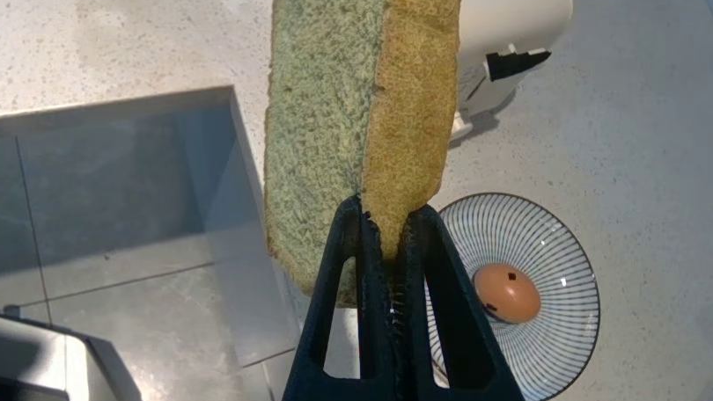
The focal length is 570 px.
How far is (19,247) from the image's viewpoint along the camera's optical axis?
1188 millimetres

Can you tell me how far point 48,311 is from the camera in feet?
3.809

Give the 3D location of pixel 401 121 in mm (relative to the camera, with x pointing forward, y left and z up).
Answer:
(125, -9, 17)

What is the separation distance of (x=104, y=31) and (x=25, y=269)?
90.5 cm

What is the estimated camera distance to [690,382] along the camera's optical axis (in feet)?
1.813

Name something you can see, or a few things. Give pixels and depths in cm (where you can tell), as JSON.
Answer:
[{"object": "green bread", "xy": [355, 81]}, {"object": "egg", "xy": [505, 292], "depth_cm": 46.4}]

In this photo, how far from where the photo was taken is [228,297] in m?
1.278

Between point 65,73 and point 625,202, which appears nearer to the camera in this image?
point 65,73

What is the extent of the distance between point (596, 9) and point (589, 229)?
26.3cm

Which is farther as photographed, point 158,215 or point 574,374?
point 158,215

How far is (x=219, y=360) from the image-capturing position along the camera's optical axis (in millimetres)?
1232

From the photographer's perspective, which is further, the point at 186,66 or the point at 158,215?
the point at 158,215

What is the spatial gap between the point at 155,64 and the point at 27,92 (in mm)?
103

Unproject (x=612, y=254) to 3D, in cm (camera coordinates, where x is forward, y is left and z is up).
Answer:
(56.9, -25.1, -5.4)

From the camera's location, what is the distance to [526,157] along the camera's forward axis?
57.3 cm

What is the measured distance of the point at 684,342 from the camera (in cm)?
56.4

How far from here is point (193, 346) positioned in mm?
1226

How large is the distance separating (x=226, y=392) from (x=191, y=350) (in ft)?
0.399
